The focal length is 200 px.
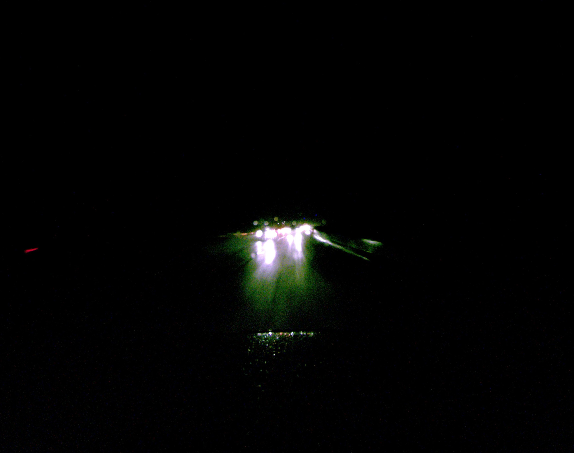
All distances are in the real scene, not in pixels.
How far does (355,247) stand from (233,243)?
15.3m

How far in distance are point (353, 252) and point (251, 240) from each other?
60.9 ft

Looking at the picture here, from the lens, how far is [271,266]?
8.69 m

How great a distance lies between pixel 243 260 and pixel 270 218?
5.46m

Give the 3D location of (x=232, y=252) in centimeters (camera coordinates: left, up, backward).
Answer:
(394, -167, -1429)

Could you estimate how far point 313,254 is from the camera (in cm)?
1150

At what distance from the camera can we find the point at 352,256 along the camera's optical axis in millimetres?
10513

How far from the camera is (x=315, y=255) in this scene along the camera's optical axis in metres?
11.1

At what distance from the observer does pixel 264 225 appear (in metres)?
5.39

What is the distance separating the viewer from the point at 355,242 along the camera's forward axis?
1072 cm

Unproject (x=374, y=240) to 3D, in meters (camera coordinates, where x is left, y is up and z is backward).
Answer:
(-4.06, -0.55, -9.50)

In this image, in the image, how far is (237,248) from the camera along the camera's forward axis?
1620cm

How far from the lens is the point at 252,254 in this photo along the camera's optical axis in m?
12.9

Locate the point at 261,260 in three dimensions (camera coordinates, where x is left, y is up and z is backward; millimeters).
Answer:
(1359, -1607, -10141)

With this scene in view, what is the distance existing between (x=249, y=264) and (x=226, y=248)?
8.39 m

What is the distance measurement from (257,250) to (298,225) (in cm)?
3127

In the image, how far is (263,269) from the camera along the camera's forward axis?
7.93 m
